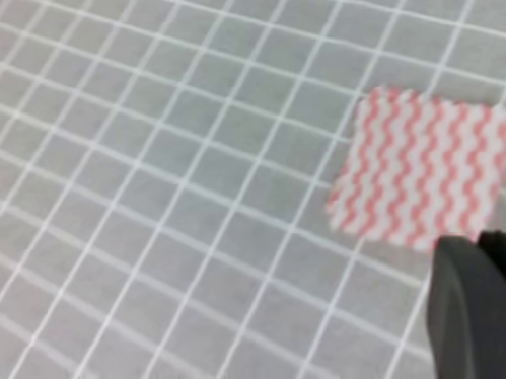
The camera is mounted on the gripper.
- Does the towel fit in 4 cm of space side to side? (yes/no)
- no
